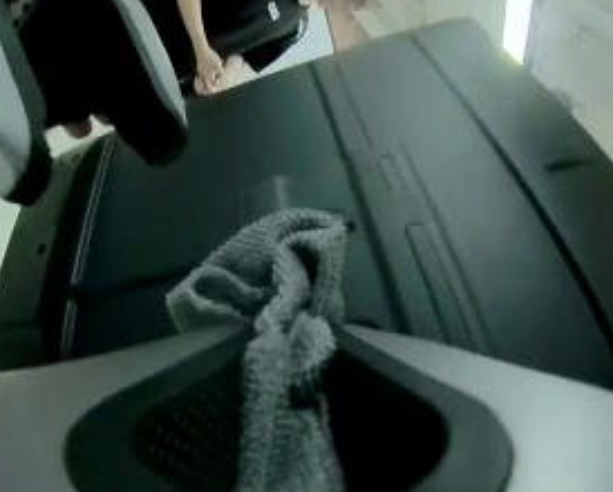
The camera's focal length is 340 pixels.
Query: Say how far the surface at [5, 157] is from the surface at [153, 334]. Reply in plain English.
Result: A straight line from the surface at [5, 157] to the surface at [153, 334] would be 26.2 centimeters long.
Query: Say how far the surface at [459, 103] is from the surface at [119, 171]. Reply in plain English.
Result: A straight line from the surface at [459, 103] to the surface at [119, 171] would be 42.9 centimeters long.
Query: Say how far the surface at [224, 273] is from the surface at [611, 112]. Reply in plain English.
Result: A straight line from the surface at [224, 273] to the surface at [611, 112] would be 208.5 centimeters long.
Query: How far away does the surface at [5, 157] sit from the point where this was shot? Reply in plain English.
Result: The z-distance from the camera to the surface at [5, 157] is 5.8 centimeters.
